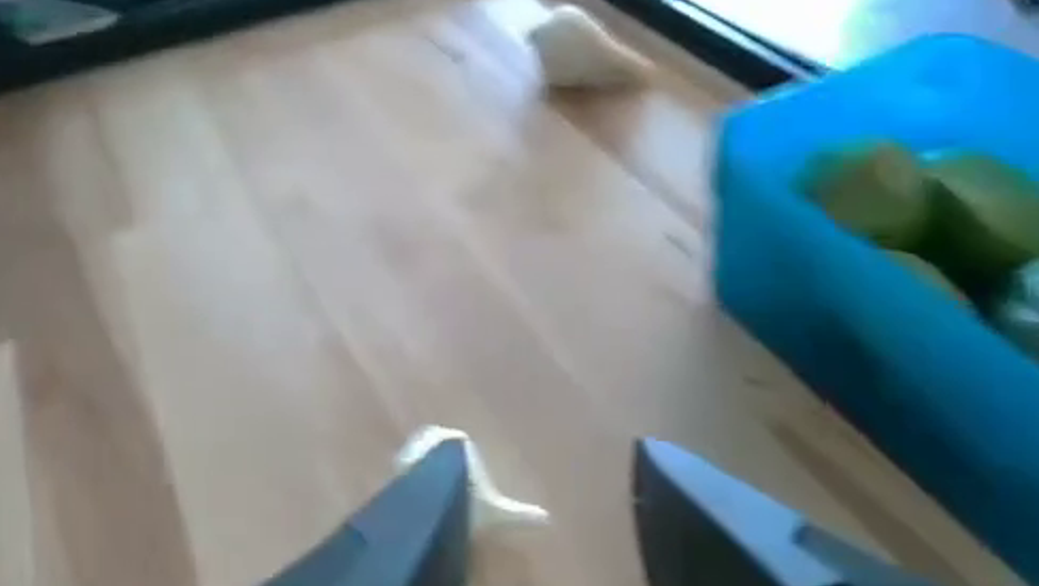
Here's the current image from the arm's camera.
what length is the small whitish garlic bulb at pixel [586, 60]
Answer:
0.049 m
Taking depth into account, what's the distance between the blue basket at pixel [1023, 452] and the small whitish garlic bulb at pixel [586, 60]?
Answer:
0.265 m
